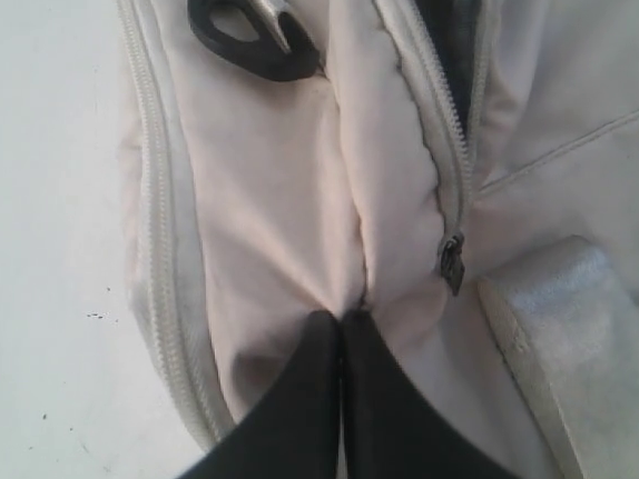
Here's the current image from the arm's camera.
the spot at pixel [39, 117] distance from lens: 0.38 metres
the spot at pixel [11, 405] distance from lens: 0.31 metres
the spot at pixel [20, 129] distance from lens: 0.37 metres
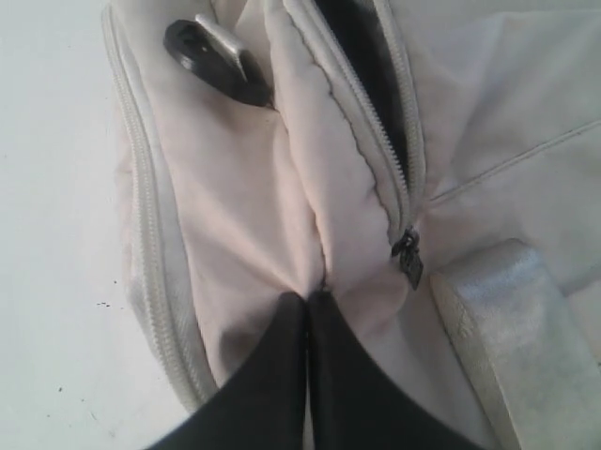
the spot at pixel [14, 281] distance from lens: 0.33 metres
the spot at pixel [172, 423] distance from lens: 0.28 metres
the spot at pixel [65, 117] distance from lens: 0.38 metres
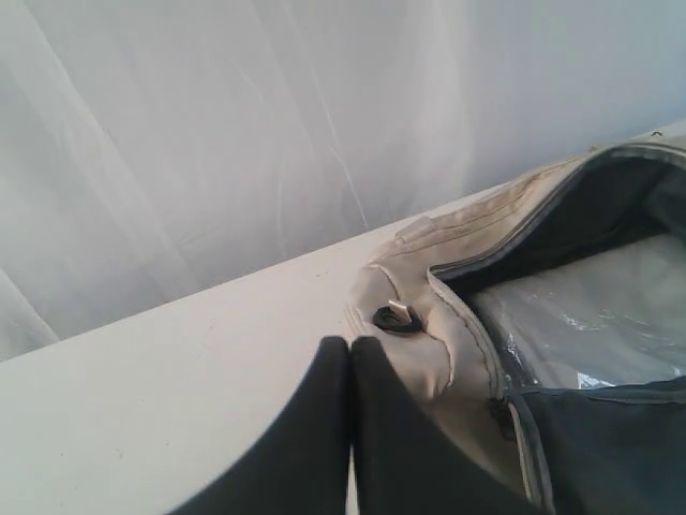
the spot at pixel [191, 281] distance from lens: 0.89 metres
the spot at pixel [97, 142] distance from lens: 0.73 metres
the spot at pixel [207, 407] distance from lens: 0.63 metres
